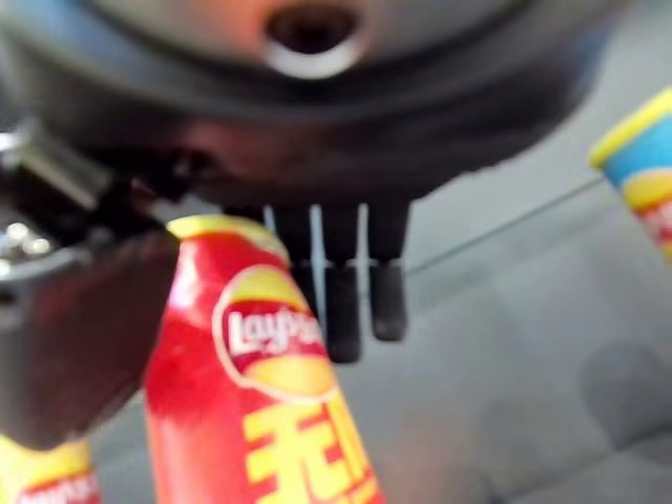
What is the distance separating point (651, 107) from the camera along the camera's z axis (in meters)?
0.160

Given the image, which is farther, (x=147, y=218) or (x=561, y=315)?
(x=561, y=315)

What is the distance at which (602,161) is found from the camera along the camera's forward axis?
185 millimetres

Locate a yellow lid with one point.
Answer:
[633, 127]

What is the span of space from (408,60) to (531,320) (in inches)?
12.82

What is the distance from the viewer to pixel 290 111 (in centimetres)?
5.0

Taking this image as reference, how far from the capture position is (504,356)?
0.301 metres

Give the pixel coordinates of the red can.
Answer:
[261, 399]

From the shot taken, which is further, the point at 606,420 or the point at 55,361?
the point at 606,420

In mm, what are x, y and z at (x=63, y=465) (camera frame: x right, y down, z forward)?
(-79, 59, 92)

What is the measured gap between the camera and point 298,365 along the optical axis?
87mm

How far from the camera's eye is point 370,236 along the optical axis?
121mm

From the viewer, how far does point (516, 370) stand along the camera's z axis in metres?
0.296

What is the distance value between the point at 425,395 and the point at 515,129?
294 millimetres

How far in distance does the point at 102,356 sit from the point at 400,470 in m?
0.301

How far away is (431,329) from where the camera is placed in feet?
1.046

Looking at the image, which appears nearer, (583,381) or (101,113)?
(101,113)

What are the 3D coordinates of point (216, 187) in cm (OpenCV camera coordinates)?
(-2.7, -1.7, 7.3)

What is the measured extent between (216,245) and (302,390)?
5.0cm
